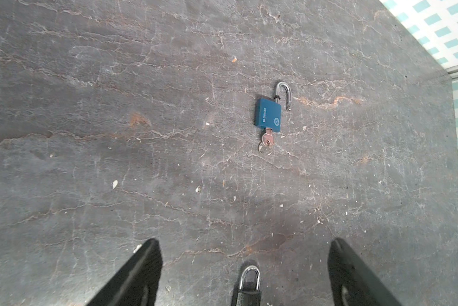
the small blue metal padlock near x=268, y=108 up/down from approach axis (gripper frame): 4.0 centimeters down.
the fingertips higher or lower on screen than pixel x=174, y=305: Higher.
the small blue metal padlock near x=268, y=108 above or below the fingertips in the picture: Above.
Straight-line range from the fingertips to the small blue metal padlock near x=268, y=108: 22.5 centimeters.
